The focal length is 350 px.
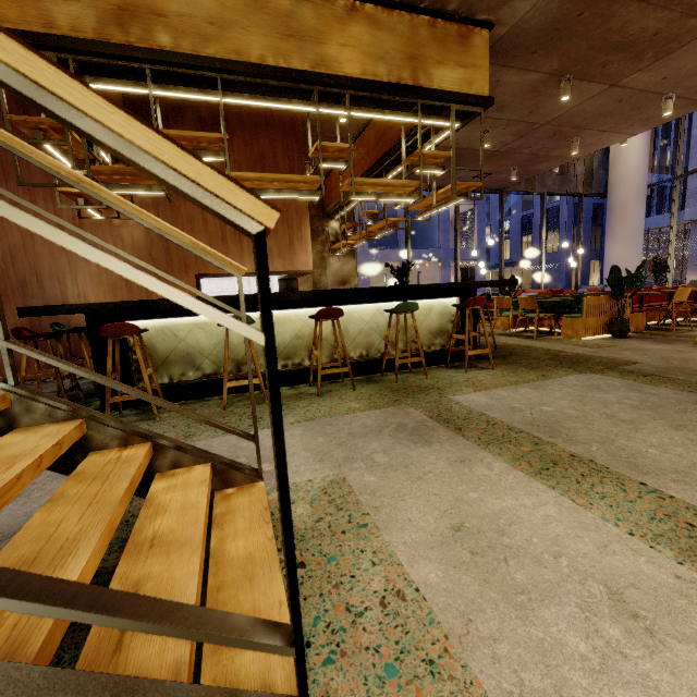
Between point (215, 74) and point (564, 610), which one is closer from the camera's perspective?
point (564, 610)

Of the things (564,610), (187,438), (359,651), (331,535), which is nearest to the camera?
(359,651)

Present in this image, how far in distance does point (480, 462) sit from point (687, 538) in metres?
0.98

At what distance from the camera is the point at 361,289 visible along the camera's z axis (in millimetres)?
4250

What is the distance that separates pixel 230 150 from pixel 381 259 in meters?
24.4

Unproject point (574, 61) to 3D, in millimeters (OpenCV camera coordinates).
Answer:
(3645, -4629, 5621)

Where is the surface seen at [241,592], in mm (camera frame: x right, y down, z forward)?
(-363, 827, 1179)

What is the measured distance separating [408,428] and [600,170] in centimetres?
1705

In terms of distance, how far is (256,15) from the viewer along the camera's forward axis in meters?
3.83

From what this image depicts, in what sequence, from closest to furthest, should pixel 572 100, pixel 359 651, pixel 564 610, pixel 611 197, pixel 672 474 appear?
pixel 359 651
pixel 564 610
pixel 672 474
pixel 572 100
pixel 611 197

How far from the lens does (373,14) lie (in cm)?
422

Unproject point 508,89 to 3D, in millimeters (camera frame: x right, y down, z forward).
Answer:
(2895, -4694, 6324)

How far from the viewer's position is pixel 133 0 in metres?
3.46

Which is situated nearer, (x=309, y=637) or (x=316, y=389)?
(x=309, y=637)

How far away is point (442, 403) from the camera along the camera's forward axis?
348 centimetres

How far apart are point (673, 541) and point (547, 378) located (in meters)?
2.85

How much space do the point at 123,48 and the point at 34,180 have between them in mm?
3367

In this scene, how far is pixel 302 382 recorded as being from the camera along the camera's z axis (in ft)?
15.0

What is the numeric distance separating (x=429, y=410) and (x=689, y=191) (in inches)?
1620

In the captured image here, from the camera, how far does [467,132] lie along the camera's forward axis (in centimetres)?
797

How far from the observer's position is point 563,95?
6.03 m

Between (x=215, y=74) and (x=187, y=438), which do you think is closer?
(x=187, y=438)

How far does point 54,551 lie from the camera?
960 mm
